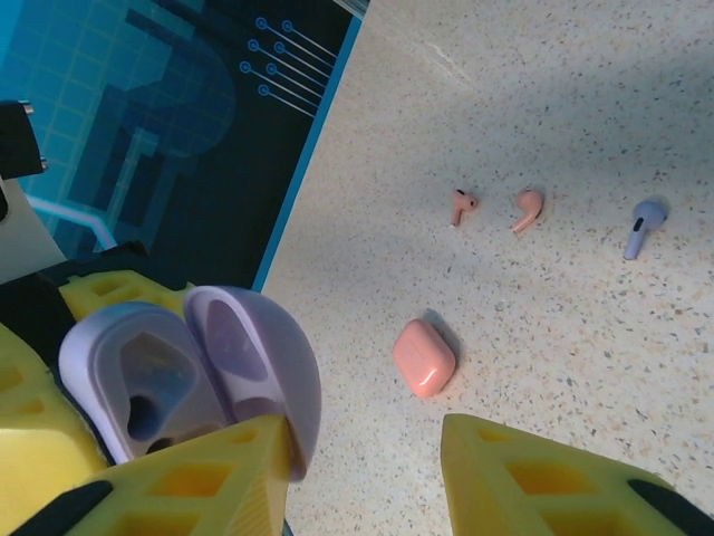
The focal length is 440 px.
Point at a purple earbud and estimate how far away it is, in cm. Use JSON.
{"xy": [650, 214], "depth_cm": 23.0}
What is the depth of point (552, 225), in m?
0.292
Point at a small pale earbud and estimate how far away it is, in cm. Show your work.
Location: (529, 200)
Opposite edges: (525, 226), (531, 190)
Size in the image = √((531 − 525)² + (226 − 190)²) = 36 px
Actual size ≈ 2.5 cm
Distance from the camera = focal length × actual size ÷ size in the image = 440 × 2.5 ÷ 36 = 30.6 cm
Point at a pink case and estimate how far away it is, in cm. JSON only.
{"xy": [425, 360], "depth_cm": 32.4}
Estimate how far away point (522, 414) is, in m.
0.269
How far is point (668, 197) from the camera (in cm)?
23.6
